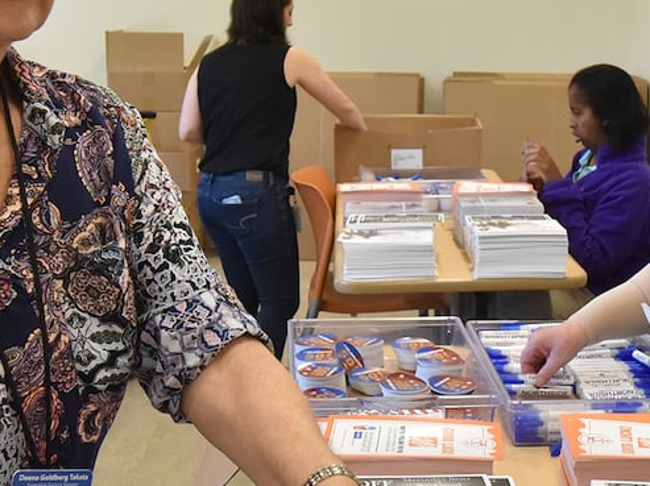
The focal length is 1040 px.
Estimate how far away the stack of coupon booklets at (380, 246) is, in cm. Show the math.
Edge pixels: (336, 241), (433, 241)
Real size ~ 28.0 cm
Size in pixels = 433 - 336 = 97 px
Distance from the camera = focal length * real size / size in pixels = 1040 * 28.0 / 97 = 300.2 cm
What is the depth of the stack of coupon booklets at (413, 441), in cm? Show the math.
Edge pixels: (329, 445), (503, 445)
Real size ~ 23.9 cm
Size in pixels = 503 - 329 = 174 px
Distance from the camera = focal length * real size / size in pixels = 1040 * 23.9 / 174 = 142.9 cm
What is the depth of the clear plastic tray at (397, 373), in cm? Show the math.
Edge pixels: (287, 365), (482, 369)
Real size ~ 35.8 cm
Size in pixels = sqrt((482 - 287)**2 + (369 - 365)**2) = 195 px
Distance from the camera = focal length * real size / size in pixels = 1040 * 35.8 / 195 = 190.9 cm
